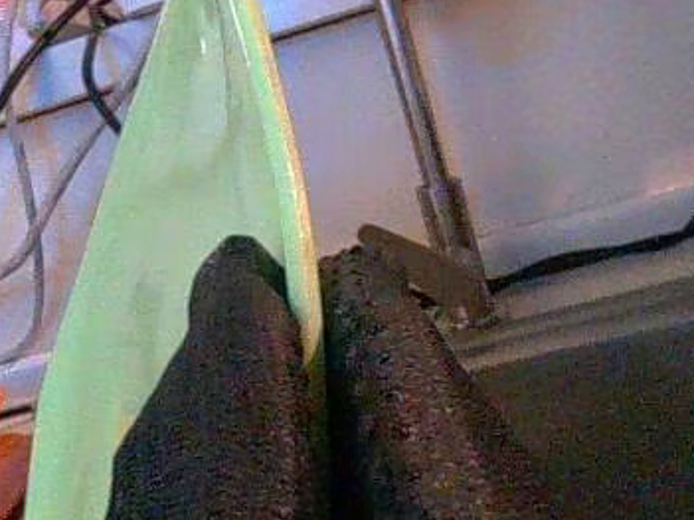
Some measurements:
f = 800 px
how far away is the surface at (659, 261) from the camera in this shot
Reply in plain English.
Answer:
The scene depth at the surface at (659, 261) is 0.490 metres.
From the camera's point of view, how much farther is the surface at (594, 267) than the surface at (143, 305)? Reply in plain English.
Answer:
Along the optical axis, the surface at (594, 267) is offset behind the surface at (143, 305) by 0.301 metres.
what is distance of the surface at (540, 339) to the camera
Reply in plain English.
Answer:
The camera sees the surface at (540, 339) at a depth of 0.444 metres.
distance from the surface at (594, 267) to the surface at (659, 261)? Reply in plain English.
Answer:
The direct distance between the surface at (594, 267) and the surface at (659, 261) works out to 0.036 metres.
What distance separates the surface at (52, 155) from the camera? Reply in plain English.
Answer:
In camera coordinates, the surface at (52, 155) has a depth of 0.494 metres.
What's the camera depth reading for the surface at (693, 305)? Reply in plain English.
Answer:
Measured from the camera, the surface at (693, 305) is 0.437 metres away.
